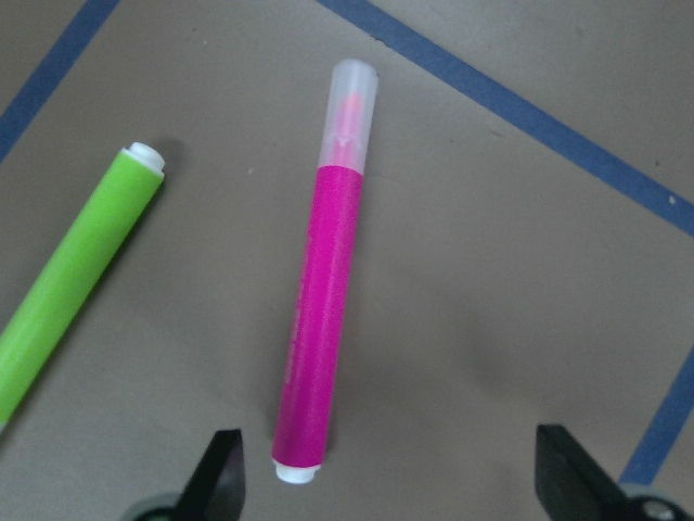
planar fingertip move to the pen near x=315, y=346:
2 centimetres left, 3 centimetres up
